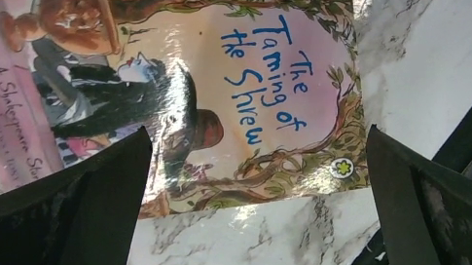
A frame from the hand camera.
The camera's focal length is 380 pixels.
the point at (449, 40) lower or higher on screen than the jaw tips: higher
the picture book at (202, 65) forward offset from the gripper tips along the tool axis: 5.2 cm
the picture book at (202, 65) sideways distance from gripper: left 2.8 cm
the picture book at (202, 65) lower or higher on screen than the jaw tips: higher
